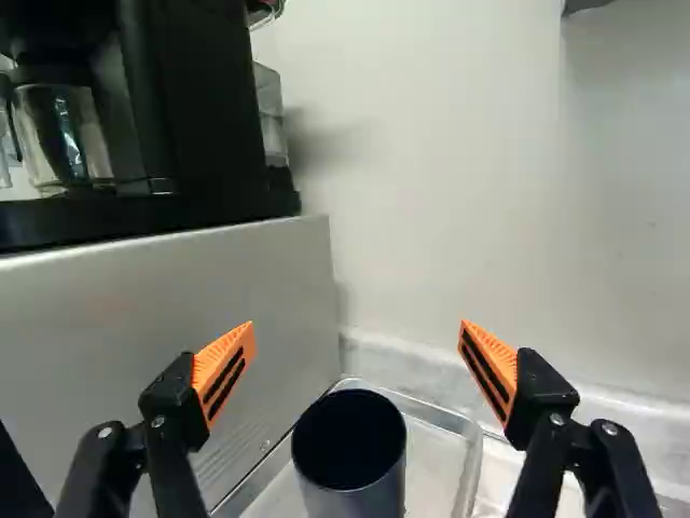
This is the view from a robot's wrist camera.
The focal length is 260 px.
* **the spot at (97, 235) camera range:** 20 cm
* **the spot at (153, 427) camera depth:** 10 cm
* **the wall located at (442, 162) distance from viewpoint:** 36 cm
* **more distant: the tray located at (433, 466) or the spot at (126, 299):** the tray located at (433, 466)
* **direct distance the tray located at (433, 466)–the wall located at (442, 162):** 41 cm
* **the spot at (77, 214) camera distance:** 18 cm
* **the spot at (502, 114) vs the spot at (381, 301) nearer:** the spot at (502, 114)
